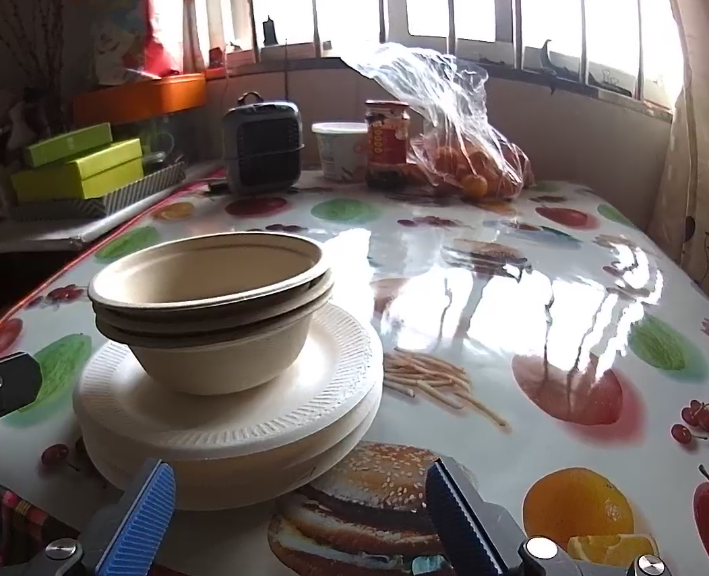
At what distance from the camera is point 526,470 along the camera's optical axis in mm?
181

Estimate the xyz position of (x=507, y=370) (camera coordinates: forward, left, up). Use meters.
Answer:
(0.251, -0.100, -0.049)

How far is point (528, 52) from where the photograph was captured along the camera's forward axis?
739 millimetres

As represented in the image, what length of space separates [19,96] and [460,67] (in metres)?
1.039

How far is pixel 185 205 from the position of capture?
55.5cm

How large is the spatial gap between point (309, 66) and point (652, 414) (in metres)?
0.854

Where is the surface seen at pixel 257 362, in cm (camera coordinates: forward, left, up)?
(18.2, 4.4, -3.4)

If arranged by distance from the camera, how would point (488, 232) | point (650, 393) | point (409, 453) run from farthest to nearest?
point (488, 232) → point (650, 393) → point (409, 453)

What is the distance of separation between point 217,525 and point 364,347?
0.119 metres

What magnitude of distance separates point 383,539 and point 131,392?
15.0 cm

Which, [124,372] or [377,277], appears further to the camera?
[377,277]

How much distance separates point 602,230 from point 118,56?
0.921m

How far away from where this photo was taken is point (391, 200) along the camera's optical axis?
562mm

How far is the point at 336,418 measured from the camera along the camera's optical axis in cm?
17.0

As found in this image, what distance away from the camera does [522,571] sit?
2.53 inches

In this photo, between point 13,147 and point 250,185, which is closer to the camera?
point 250,185

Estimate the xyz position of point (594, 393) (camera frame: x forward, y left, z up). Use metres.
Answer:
(0.231, -0.157, -0.061)

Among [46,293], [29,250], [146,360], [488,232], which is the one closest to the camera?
[146,360]

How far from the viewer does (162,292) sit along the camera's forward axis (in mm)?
236

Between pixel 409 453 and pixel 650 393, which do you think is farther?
pixel 650 393

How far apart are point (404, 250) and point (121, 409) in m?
0.300

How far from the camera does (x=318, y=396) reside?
0.190 m

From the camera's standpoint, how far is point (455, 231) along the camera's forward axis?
462mm
